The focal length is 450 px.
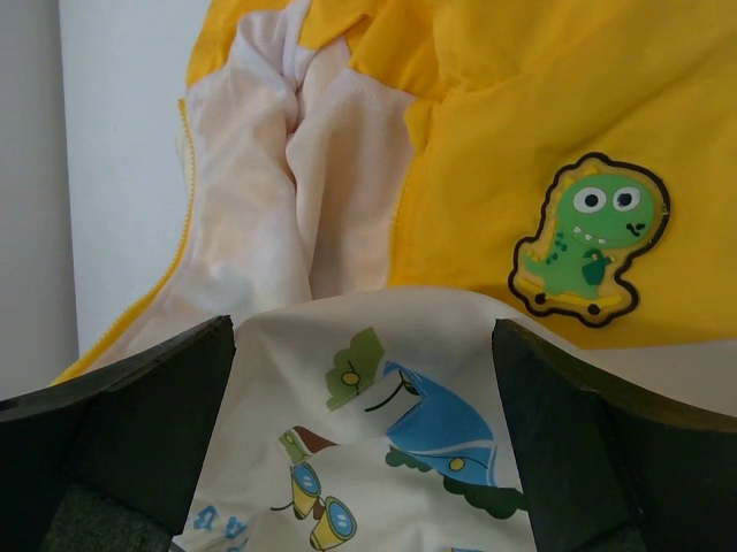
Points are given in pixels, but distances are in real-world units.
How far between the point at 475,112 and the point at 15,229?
2.005 feet

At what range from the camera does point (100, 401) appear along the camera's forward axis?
0.264 ft

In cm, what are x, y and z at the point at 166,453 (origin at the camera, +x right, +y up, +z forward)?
(-4.9, -4.2, 10.4)

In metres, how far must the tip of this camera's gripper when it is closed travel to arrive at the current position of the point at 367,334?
0.025

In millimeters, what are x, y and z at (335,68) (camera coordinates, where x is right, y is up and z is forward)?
(-20, 97, 213)

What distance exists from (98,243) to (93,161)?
9.5cm

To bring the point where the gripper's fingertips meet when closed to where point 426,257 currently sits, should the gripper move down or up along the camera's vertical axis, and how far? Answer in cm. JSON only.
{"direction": "up", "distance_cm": 2.6}

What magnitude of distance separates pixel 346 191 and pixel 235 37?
10.0 cm

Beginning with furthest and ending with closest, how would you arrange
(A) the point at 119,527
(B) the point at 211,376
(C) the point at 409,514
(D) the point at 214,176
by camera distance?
(D) the point at 214,176 > (C) the point at 409,514 > (B) the point at 211,376 > (A) the point at 119,527

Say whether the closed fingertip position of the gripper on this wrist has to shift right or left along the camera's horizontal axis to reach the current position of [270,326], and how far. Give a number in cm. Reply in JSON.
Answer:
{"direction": "left", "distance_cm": 3.4}

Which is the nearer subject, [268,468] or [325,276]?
[268,468]

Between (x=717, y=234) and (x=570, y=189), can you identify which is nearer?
(x=717, y=234)

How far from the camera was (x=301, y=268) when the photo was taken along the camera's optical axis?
0.810ft

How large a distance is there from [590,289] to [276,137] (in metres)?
0.169

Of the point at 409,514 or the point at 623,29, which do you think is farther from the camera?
the point at 409,514

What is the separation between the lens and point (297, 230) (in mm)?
244

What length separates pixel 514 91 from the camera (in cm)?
16.3

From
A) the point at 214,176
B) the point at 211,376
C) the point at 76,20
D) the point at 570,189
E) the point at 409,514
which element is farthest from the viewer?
the point at 76,20

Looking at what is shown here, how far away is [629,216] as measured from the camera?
152 mm

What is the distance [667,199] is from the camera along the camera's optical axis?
5.70 inches

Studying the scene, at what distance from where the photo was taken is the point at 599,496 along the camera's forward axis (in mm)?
77

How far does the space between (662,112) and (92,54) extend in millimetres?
597

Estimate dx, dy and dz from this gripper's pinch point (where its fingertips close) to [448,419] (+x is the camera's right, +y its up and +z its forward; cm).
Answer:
(3.3, -3.8, 2.7)

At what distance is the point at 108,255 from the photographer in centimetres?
49.9

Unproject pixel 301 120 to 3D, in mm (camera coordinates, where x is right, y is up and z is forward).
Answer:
(-41, 81, 240)

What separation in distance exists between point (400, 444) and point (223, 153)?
18.0 centimetres

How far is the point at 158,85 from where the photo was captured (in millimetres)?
413
